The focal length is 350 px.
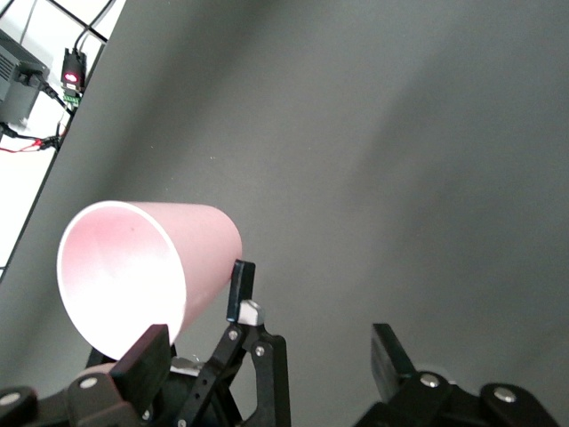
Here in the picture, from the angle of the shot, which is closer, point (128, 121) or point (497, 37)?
point (497, 37)

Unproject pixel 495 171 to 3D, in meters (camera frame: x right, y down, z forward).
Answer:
(0.298, -0.062, 0.488)

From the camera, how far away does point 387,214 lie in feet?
1.740

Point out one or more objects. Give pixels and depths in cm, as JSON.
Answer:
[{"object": "cup", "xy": [152, 261], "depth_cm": 20.7}]

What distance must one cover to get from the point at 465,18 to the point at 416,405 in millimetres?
515

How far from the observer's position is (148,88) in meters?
0.548

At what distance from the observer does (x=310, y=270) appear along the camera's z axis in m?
0.575

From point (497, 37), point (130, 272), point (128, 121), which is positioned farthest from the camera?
point (128, 121)

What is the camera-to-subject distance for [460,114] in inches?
18.85

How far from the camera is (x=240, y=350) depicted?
0.659 ft

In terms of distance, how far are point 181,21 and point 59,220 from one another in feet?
1.392

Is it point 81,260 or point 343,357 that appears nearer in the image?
point 81,260

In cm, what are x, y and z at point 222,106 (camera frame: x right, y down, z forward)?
(-10.0, -17.0, 53.7)

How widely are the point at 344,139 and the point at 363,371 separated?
401 millimetres

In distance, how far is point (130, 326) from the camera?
0.187m

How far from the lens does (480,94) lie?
0.468 meters

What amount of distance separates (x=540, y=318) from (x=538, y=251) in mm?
110

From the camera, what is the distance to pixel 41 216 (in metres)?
0.647
